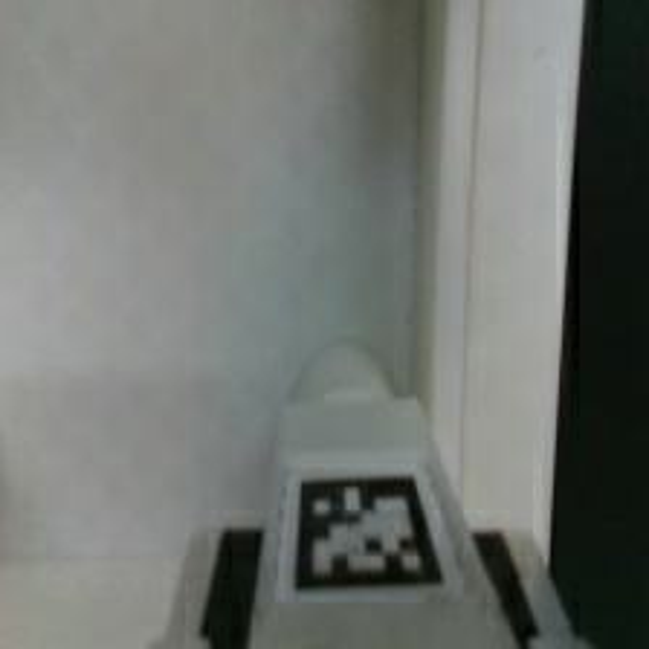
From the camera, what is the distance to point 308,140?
12.2 centimetres

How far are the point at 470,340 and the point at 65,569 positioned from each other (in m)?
0.119

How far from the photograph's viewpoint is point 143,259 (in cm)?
12.6

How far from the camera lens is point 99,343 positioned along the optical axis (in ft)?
0.424

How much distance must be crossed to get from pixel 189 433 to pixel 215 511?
15 millimetres

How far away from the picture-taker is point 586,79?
0.394ft

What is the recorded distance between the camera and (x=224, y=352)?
0.129 m

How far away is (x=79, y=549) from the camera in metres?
0.137

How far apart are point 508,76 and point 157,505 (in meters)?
0.112

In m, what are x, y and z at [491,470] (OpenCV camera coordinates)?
(0.037, 0.019, 0.104)

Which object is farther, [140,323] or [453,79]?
[140,323]

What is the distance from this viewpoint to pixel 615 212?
12.4 centimetres

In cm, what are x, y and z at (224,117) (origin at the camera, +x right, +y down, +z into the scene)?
(-2.8, -3.0, 12.2)

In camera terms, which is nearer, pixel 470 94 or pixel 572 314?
pixel 470 94

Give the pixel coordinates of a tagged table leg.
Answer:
[363,508]

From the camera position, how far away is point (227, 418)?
13.1 centimetres

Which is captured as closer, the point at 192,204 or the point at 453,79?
the point at 453,79

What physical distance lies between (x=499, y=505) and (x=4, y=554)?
0.463 feet
